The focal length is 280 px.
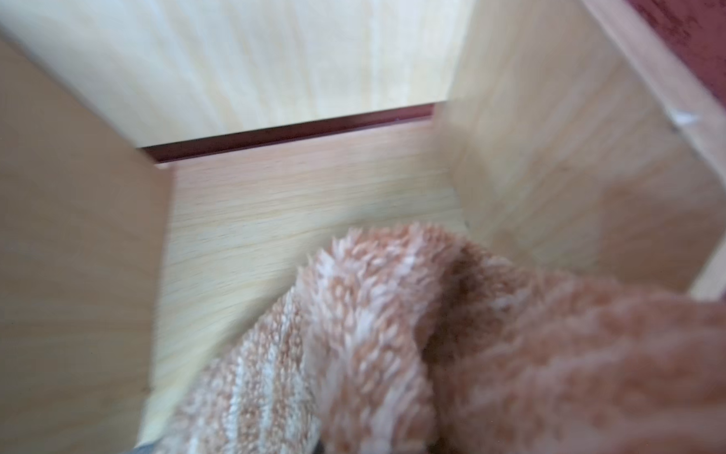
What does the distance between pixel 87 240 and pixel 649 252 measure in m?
0.200

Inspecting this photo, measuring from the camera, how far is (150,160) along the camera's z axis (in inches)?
6.60

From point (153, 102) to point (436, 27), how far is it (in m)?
0.141

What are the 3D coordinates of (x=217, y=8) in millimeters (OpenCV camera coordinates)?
(-57, -79, 107)

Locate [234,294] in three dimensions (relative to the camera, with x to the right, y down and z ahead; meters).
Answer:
(-0.072, 0.035, 0.158)

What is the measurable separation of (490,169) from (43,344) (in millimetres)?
189

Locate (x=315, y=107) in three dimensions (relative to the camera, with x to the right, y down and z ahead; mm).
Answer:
(-26, -63, 155)

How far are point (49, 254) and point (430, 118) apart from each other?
20.5 cm

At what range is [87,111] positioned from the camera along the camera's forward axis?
0.131 m

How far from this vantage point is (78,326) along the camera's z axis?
0.376 ft

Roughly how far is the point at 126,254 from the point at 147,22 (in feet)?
0.326

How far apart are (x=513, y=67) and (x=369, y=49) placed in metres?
0.065

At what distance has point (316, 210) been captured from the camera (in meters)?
0.176

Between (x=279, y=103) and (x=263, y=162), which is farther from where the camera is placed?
(x=263, y=162)

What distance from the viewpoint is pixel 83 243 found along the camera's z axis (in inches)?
4.80

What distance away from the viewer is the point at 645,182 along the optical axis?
0.216ft

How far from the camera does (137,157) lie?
0.157 meters

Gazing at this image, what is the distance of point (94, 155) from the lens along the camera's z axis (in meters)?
0.132

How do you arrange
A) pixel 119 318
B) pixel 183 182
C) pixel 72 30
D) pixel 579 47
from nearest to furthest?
pixel 579 47
pixel 72 30
pixel 119 318
pixel 183 182

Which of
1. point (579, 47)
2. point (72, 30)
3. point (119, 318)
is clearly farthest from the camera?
point (119, 318)

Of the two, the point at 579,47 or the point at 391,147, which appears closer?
the point at 579,47

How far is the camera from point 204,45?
0.118 meters

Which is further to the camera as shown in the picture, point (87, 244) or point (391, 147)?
point (391, 147)
